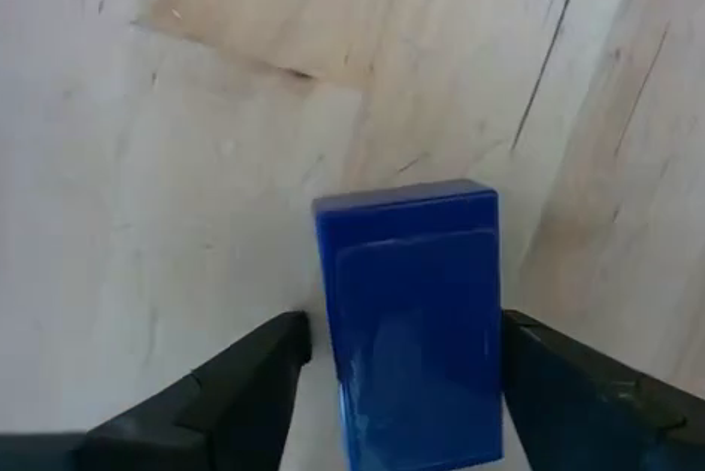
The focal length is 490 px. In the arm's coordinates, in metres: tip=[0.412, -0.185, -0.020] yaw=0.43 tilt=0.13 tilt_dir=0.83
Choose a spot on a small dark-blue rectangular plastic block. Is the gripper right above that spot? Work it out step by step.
Small dark-blue rectangular plastic block: at (412, 331)
Where the gripper would land: (398, 329)
Error right in the picture ≈ -0.001 m
Error up in the picture ≈ 0.012 m
Picture right, in the arm's axes = (cos(yaw), sin(yaw)) = (cos(0.43), sin(0.43)) = (0.909, 0.417)
Picture up, in the arm's axes = (-sin(yaw), cos(yaw)) = (-0.417, 0.909)
Move = error right × picture right + error up × picture up = -0.001 × (0.909, 0.417) + 0.012 × (-0.417, 0.909) = (-0.006, 0.010) m
Goal = tip + move = (0.412, -0.185) + (-0.006, 0.010) = (0.406, -0.175) m
Distance to move = √((-0.006)² + 0.010²) = 0.012 m
Lined up (within 0.02 m)? 0.012 < 0.02, so yes
